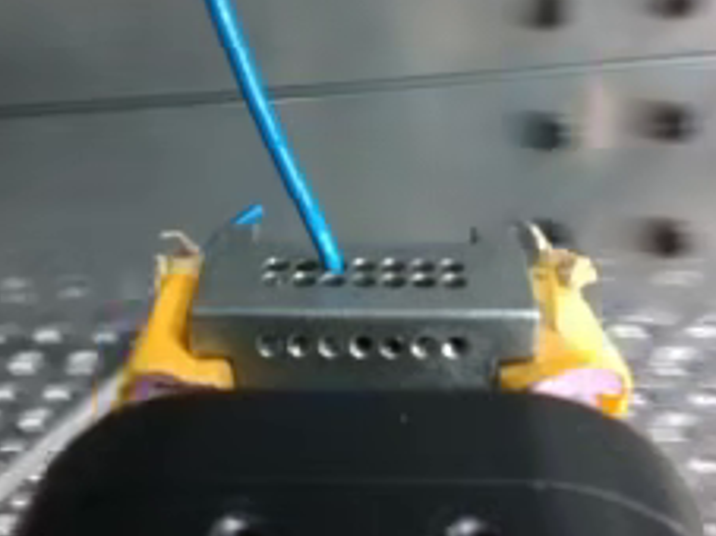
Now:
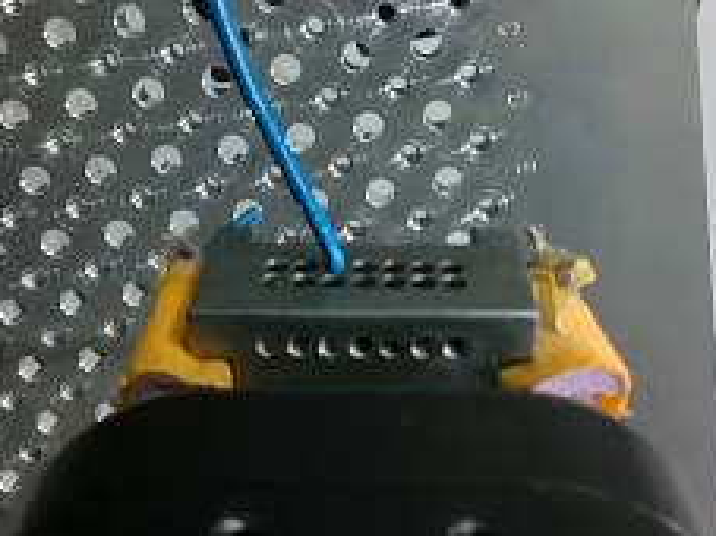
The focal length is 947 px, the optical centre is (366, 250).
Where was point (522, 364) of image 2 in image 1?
moved
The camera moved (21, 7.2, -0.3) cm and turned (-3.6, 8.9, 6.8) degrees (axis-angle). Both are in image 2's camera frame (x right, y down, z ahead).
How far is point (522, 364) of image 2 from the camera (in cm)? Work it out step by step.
Same point in image 1: it moved, so can't triangulate
Estimated depth ≈ 11.8 cm
